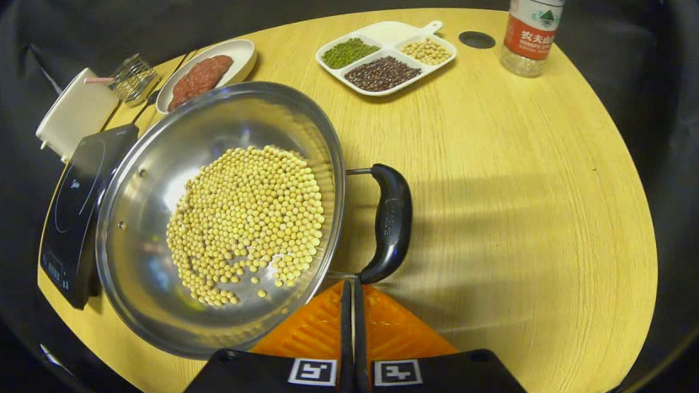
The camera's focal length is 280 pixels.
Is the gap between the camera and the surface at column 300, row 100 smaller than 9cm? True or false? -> false
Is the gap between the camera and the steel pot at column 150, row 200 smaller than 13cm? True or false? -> false
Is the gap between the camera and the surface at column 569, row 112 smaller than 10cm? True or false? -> false
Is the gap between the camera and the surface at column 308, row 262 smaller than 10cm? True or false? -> false
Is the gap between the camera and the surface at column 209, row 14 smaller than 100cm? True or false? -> true
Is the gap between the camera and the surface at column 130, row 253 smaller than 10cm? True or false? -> false
